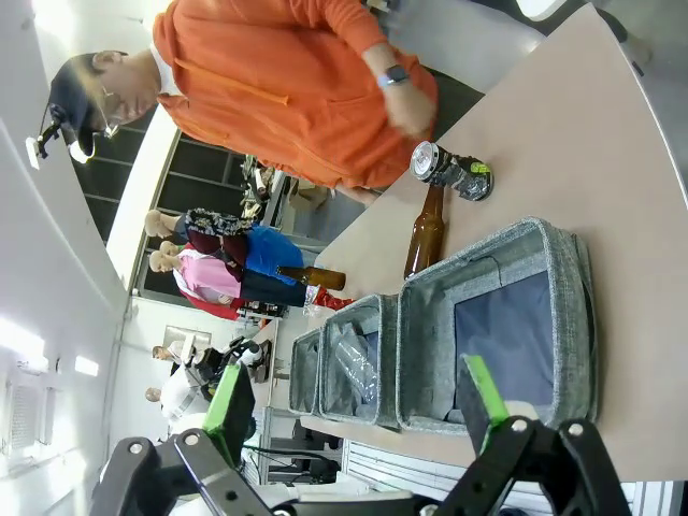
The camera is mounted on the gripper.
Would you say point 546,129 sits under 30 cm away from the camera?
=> No
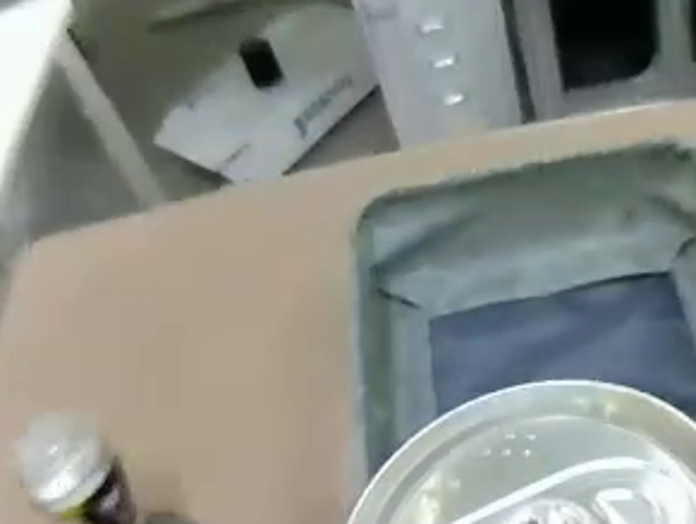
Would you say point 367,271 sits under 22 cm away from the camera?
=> No
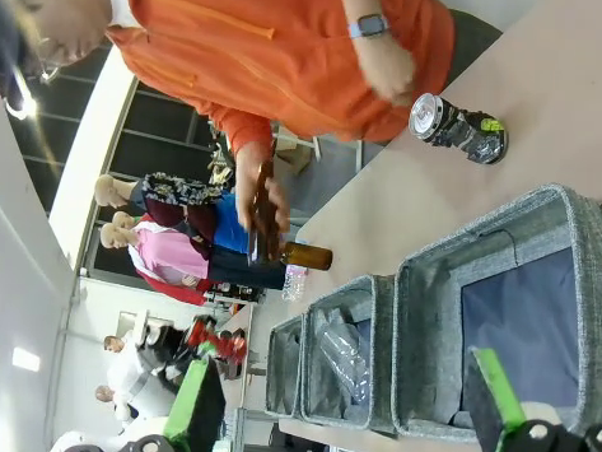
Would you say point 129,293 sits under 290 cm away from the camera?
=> No
